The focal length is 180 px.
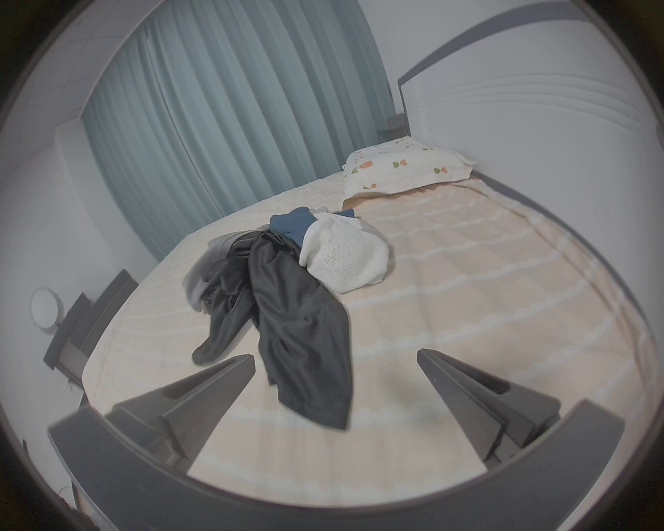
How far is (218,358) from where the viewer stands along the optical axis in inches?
10.26

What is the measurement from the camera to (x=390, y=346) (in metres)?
0.201

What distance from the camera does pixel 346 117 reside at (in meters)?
1.095

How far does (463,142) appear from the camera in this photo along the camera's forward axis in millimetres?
426

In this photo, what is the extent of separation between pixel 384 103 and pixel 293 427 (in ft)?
5.528

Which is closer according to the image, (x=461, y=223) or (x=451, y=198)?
(x=461, y=223)

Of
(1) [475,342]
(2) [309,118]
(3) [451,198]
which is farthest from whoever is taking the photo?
(2) [309,118]

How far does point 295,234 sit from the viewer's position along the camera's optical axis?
0.350 metres

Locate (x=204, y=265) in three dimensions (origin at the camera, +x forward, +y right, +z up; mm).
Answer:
(347, -280, 1)

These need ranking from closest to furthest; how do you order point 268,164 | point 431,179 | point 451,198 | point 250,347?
point 250,347 < point 451,198 < point 431,179 < point 268,164

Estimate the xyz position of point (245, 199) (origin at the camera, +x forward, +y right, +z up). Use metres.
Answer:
(1.478, -0.780, 0.597)

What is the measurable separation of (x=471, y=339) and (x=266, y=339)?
0.903 feet

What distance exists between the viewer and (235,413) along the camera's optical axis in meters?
0.183

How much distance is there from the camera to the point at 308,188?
962 millimetres

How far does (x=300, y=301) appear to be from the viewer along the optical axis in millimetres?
281

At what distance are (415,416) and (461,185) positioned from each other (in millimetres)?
566

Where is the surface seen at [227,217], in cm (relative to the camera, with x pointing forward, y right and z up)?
(119.4, -77.2, 35.8)

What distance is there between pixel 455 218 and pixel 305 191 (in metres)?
0.785

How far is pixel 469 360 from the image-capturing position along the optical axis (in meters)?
0.152

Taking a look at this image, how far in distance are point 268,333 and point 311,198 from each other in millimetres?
648

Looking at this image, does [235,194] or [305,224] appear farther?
[235,194]

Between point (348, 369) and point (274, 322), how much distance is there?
13.0 centimetres
